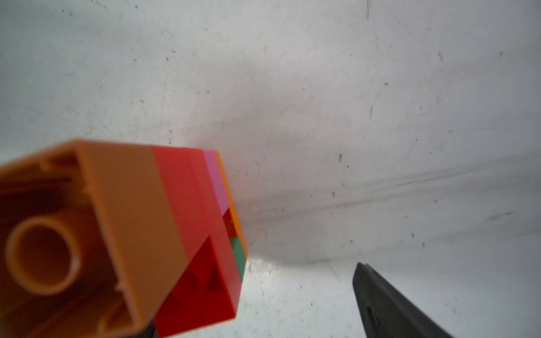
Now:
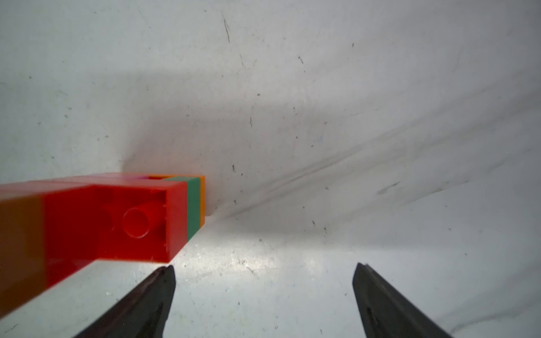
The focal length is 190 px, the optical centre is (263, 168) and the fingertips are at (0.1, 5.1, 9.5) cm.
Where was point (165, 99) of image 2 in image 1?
[283, 65]
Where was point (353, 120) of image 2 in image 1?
[481, 135]
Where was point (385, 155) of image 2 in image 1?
[506, 180]
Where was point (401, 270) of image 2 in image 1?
[492, 306]
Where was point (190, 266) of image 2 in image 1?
[268, 253]
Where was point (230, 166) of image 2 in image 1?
[337, 155]
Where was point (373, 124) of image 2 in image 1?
[501, 144]
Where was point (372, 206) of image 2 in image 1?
[478, 231]
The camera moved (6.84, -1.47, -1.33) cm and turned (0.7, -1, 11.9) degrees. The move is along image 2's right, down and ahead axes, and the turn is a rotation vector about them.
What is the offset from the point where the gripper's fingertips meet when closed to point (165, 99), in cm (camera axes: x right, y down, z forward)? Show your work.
Match in image 1: (283, 65)
Lens distortion: small
With the camera's turn undone = (283, 65) rotated by (-0.7, 1, -11.9) degrees = (265, 66)
Shift in x = 265 - 165 = 100 px
Pixels from centre = 265 - 263 = 2 px
Depth = (focal length * move right - pixels from centre * move ahead) / shift = (190 * 6.84 - 2 * (-1.33)) / 100 = (1299.6 - (-2.66)) / 100 = 1302.26 / 100 = 13.0 cm
Right of the camera: about -6.7 cm
Down from the camera: about -4.5 cm
From the fingertips = (right, down, depth) - fingertips = (-6.7, -4.5, 13.0) - (0.1, 5.1, 9.5) = (-6.8, -9.6, 3.5) cm
If I closed now, would that point be between the fingertips? no
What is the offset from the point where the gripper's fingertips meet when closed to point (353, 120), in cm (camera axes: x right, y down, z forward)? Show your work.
Match in image 1: (481, 135)
Lens distortion: small
With the camera's turn undone = (481, 135) rotated by (-0.7, 1, -11.9) degrees = (476, 91)
Shift in x = 476 - 353 = 123 px
Pixels from centre = 476 - 263 = 213 px
Depth = (focal length * move right - pixels from centre * move ahead) / shift = (190 * 6.84 - 213 * (-1.33)) / 123 = (1299.6 - (-283.29)) / 123 = 1582.89 / 123 = 12.9 cm
Right of the camera: about 6.1 cm
Down from the camera: about -3.0 cm
From the fingertips = (right, down, depth) - fingertips = (6.1, -3.0, 12.9) - (0.1, 5.1, 9.5) = (6.0, -8.1, 3.4) cm
If I closed now, would that point be between the fingertips? no
